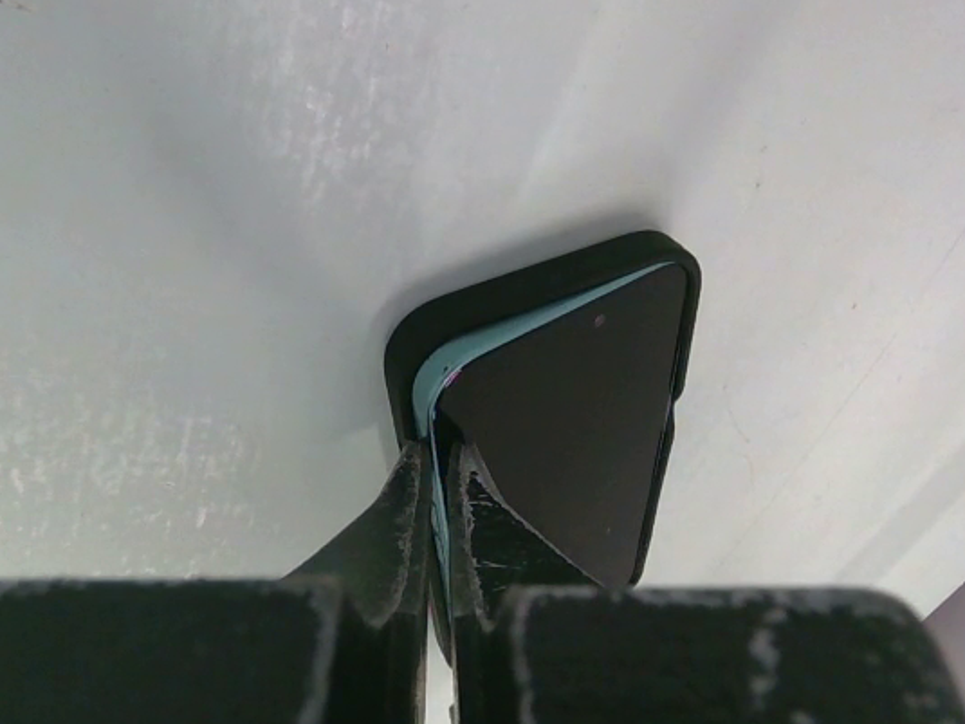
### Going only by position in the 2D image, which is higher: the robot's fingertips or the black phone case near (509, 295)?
The black phone case near (509, 295)

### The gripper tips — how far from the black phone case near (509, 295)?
About 1.5 inches

